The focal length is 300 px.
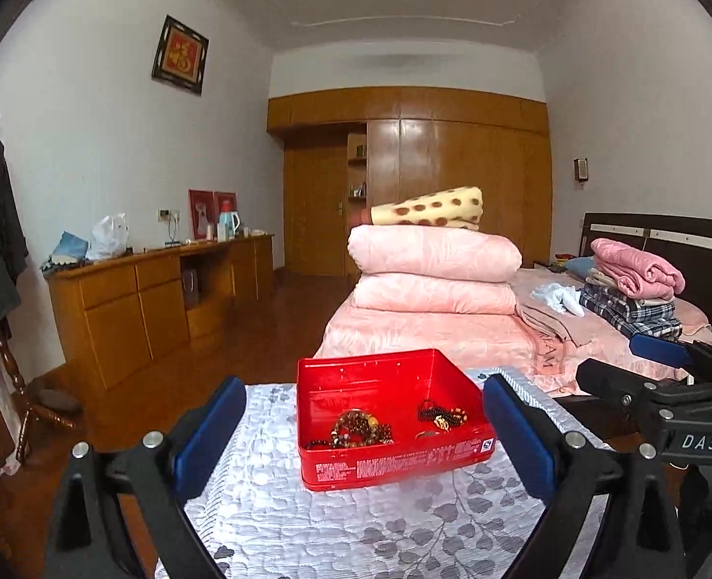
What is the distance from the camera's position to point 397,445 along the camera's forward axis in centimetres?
27.8

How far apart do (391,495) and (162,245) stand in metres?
2.338

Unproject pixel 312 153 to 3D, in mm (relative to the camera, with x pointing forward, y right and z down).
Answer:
(3899, -626, -1919)

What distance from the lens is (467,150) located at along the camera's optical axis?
10.159 feet

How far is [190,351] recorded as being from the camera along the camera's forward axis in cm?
161.7

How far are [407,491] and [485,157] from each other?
3.634 m

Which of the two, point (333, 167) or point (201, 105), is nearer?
point (201, 105)

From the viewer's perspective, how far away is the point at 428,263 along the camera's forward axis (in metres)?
1.026

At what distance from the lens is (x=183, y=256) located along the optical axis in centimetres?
179.3

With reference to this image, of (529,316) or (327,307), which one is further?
(327,307)

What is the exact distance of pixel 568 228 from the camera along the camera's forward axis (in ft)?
8.605

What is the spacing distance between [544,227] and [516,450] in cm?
383.8

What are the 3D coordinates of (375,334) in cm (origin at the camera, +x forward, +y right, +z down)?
(91.7, 6.0, 14.0)

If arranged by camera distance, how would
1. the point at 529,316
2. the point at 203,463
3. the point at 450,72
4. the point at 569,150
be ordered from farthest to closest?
the point at 450,72 > the point at 569,150 > the point at 529,316 > the point at 203,463

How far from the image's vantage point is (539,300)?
43.04 inches

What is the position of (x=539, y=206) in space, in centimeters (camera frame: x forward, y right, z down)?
(304.9, 222.3, -102.6)

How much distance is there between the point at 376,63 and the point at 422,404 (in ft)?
13.243

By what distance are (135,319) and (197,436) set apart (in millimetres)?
1629

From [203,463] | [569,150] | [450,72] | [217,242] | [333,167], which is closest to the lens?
[203,463]

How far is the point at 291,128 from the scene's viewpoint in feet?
11.371

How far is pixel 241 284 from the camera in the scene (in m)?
2.384

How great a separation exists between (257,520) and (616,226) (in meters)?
2.775
